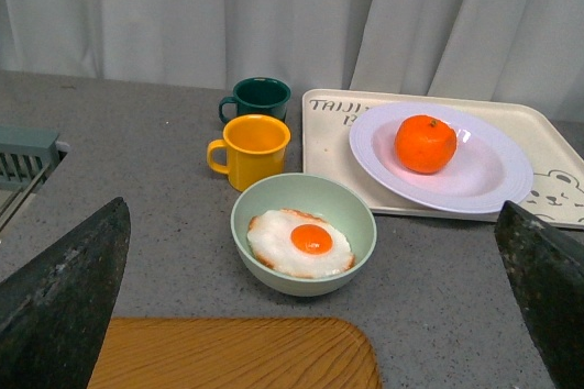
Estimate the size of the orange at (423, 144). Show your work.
Real size ≈ 7.3 cm
Edge pixels: (397, 132), (452, 157)
Apparent size = √((452 - 397)² + (157 - 132)²) = 60 px
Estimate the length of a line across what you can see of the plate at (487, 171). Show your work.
Real size ≈ 22.6 cm
Edge pixels: (353, 125), (529, 190)
Apparent size = √((529 - 353)² + (190 - 125)²) = 188 px
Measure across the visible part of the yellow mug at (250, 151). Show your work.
Real size ≈ 9.2 cm
Edge pixels: (227, 177), (279, 120)
Apparent size = √((279 - 227)² + (177 - 120)²) = 77 px
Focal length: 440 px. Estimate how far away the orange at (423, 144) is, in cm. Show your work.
Depth = focal length × real size / apparent size = 440 × 7.3 / 60 = 53.5 cm
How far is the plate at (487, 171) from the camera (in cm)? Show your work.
Depth = focal length × real size / apparent size = 440 × 22.6 / 188 = 52.9 cm
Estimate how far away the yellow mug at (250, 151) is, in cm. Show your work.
Depth = focal length × real size / apparent size = 440 × 9.2 / 77 = 52.6 cm
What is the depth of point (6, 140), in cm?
58.6
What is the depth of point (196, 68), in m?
0.72
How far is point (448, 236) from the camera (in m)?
0.48
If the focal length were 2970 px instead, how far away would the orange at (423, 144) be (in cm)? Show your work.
Depth = focal length × real size / apparent size = 2970 × 7.3 / 60 = 361.4 cm
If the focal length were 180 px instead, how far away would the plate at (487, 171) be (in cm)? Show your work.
Depth = focal length × real size / apparent size = 180 × 22.6 / 188 = 21.6 cm
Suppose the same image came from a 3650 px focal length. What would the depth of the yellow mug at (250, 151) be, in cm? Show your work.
Depth = focal length × real size / apparent size = 3650 × 9.2 / 77 = 436.1 cm
